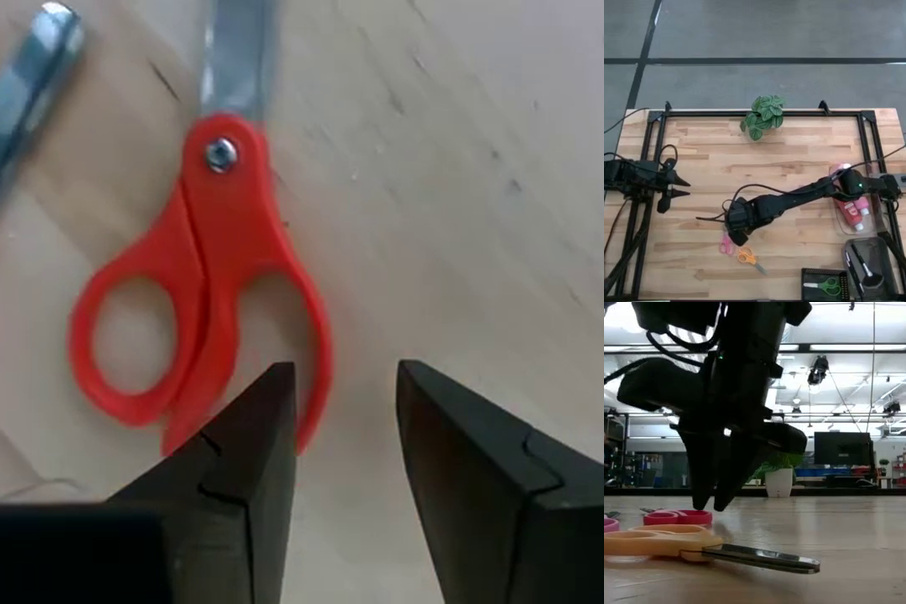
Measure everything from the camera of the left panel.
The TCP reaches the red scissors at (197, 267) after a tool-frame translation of 1.3 inches to the left, 0.9 inches up and 0.4 inches forward.
